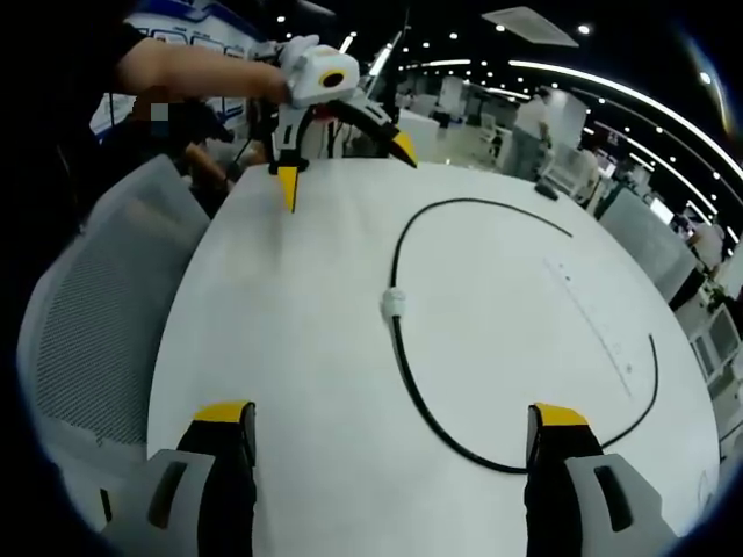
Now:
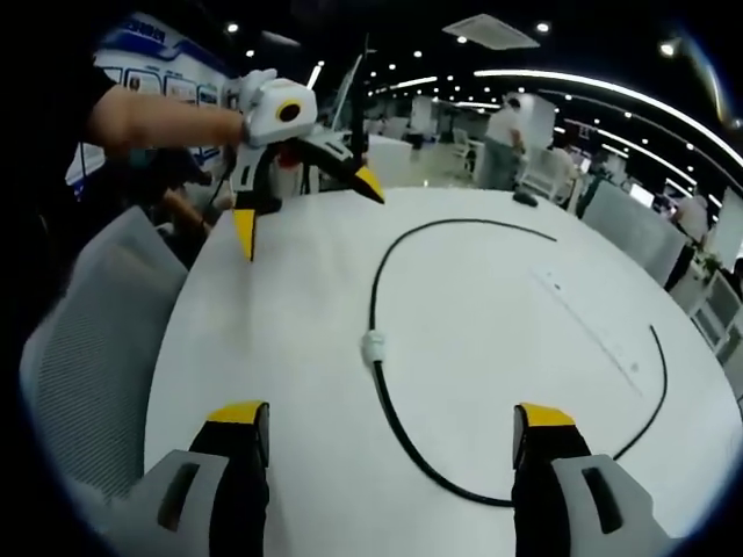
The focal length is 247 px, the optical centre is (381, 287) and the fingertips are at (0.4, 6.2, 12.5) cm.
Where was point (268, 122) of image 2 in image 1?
[311, 86]
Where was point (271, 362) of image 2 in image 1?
[292, 310]
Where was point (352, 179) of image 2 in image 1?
[388, 143]
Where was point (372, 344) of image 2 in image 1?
[392, 300]
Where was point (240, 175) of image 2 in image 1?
[283, 134]
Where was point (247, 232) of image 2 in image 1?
[291, 187]
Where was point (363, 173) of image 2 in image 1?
[400, 139]
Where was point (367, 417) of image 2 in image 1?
[381, 371]
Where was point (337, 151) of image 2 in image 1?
[376, 115]
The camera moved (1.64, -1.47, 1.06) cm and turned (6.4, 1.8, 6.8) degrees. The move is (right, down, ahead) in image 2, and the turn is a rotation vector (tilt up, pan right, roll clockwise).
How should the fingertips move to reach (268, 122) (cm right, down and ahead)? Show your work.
Match in image 1: (311, 86)
Lens distortion: too large to triangulate
Depth by eye ≈ 18.9 cm
Right of the camera ≈ -11.4 cm
Down from the camera ≈ -16.8 cm
Offset = (right, down, depth) − fingertips = (-11.4, -16.8, 18.9) − (0.4, 6.2, 12.5) = (-11.8, -23.0, 6.4) cm
Is that point where the fingertips would close? no
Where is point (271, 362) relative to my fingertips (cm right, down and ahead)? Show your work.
Match in image 1: (292, 310)
Lens distortion: too large to triangulate
Depth by eye ≈ 22.4 cm
Right of the camera ≈ -11.2 cm
Down from the camera ≈ 7.6 cm
Offset = (right, down, depth) − fingertips = (-11.2, 7.6, 22.4) − (0.4, 6.2, 12.5) = (-11.6, 1.4, 9.9) cm
Is that point where the fingertips would close? no
